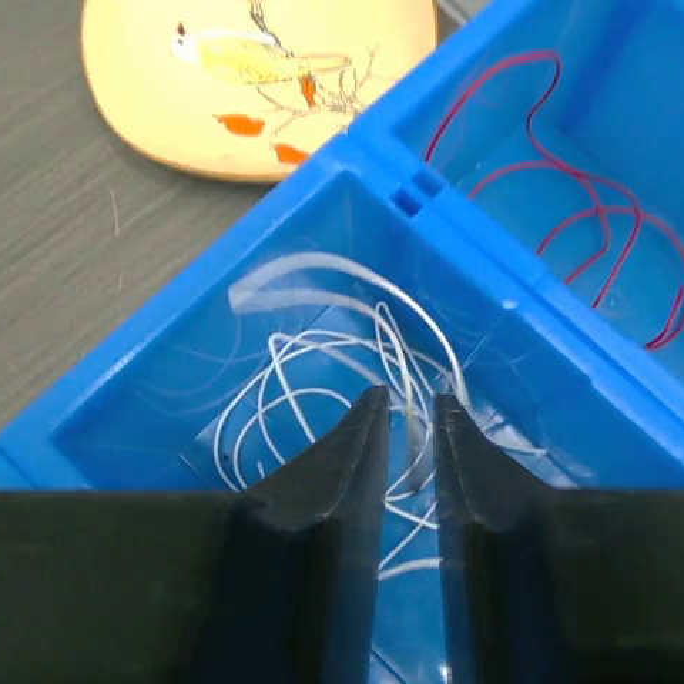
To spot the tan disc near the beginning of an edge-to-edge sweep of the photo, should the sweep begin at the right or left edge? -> Left
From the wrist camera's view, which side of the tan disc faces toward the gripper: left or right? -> Right
